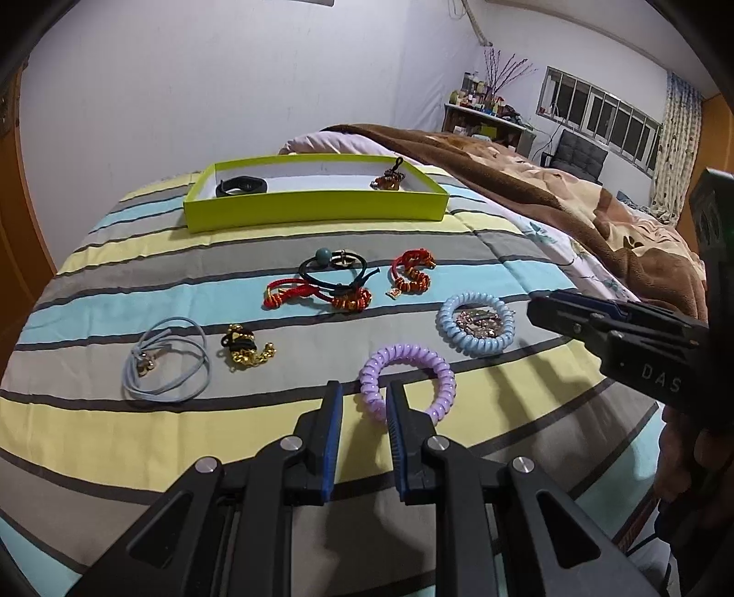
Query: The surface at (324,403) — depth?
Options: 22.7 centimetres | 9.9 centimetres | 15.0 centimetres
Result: 9.9 centimetres
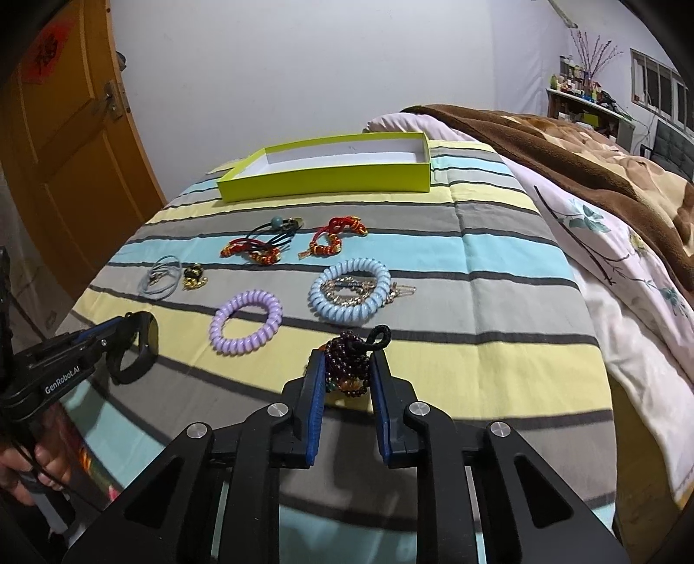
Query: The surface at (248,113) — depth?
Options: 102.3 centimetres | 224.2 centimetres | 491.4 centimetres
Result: 102.3 centimetres
